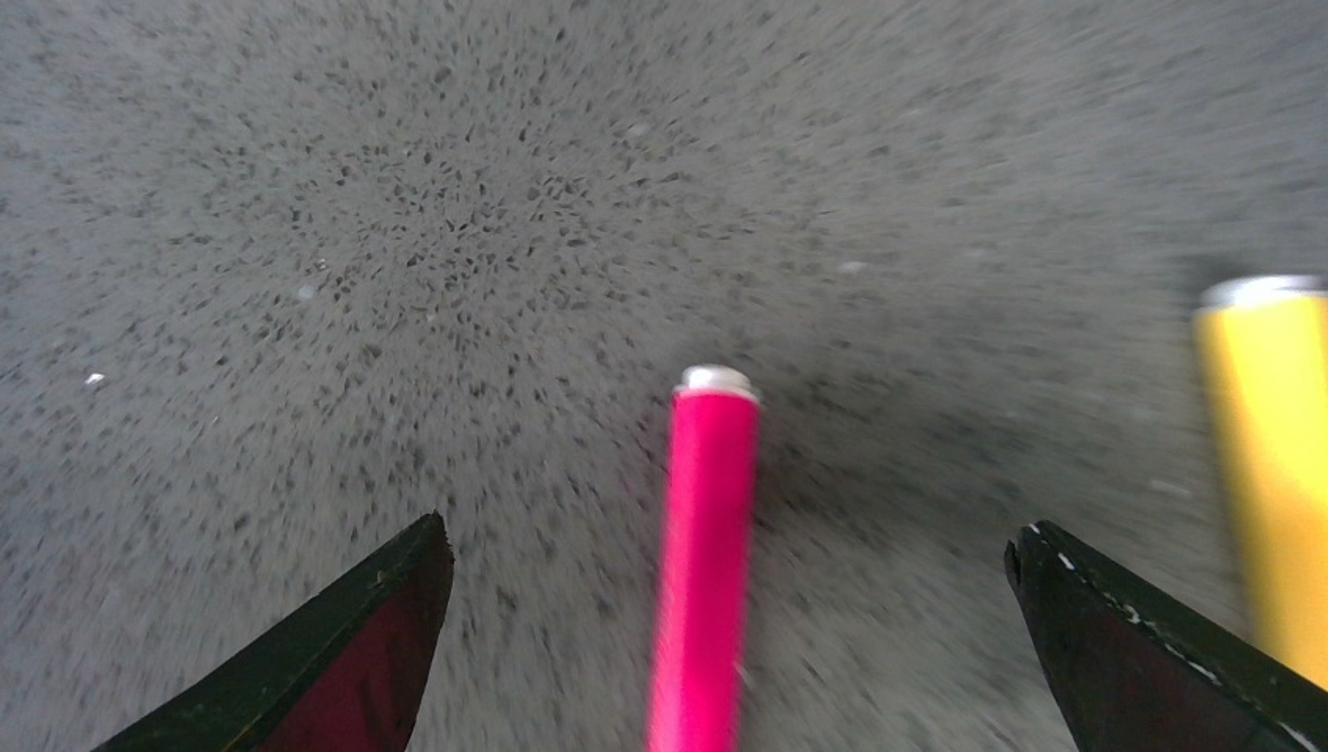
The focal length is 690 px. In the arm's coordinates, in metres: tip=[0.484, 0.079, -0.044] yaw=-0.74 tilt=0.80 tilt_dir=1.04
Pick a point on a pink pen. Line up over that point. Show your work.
Pink pen: pixel (700, 549)
Spot straight below the gripper: (742, 537)
Error right in the picture ≈ -0.009 m
Error up in the picture ≈ -0.002 m
Picture right, in the arm's axes = (cos(yaw), sin(yaw)) = (cos(-0.74), sin(-0.74)) = (0.738, -0.674)
Picture up, in the arm's axes = (-sin(yaw), cos(yaw)) = (0.674, 0.738)
Move = error right * picture right + error up * picture up = -0.009 * (0.738, -0.674) + (-0.002) * (0.674, 0.738) = (-0.008, 0.005) m
Goal = tip + move = (0.484, 0.079) + (-0.008, 0.005) = (0.476, 0.084) m
Length of the move = sqrt((-0.008)^2 + 0.005^2) = 0.009 m
Already lined up (within 0.02 m)? 0.009 < 0.02, so yes
